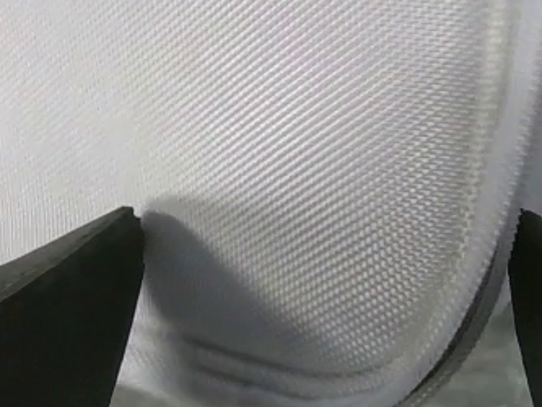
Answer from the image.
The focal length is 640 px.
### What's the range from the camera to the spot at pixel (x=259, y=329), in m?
approx. 0.150 m

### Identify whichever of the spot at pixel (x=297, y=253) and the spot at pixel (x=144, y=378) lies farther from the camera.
the spot at pixel (x=144, y=378)

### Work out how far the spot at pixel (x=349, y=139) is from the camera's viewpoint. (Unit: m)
approx. 0.132 m

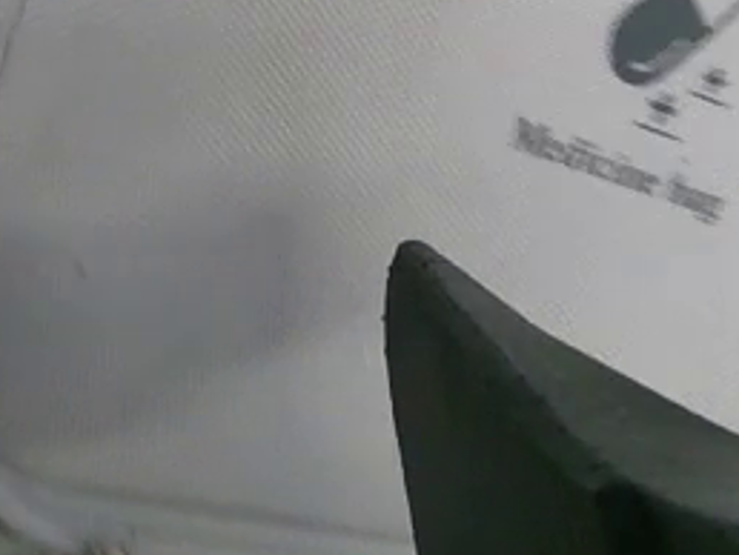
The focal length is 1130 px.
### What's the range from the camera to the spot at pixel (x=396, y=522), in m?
approx. 0.218 m

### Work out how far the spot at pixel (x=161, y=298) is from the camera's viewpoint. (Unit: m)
approx. 0.181 m

